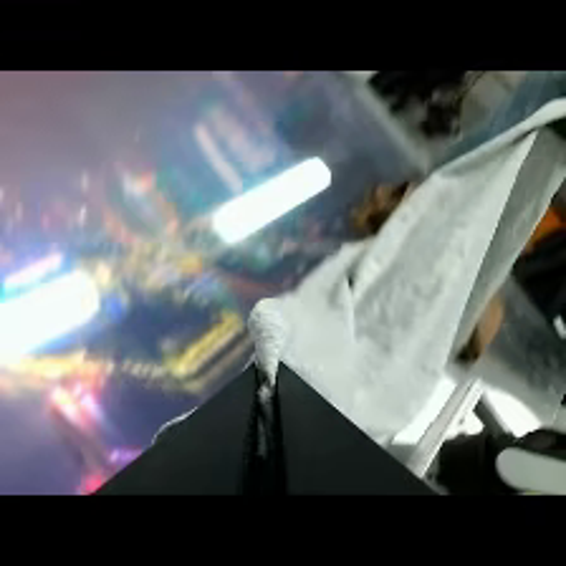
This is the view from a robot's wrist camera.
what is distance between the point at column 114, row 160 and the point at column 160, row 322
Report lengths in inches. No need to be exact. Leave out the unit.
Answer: 8
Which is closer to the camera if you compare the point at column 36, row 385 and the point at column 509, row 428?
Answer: point at column 36, row 385
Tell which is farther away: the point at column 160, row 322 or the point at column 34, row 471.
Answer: point at column 160, row 322
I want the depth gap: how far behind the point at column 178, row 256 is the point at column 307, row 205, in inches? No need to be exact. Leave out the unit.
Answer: 6
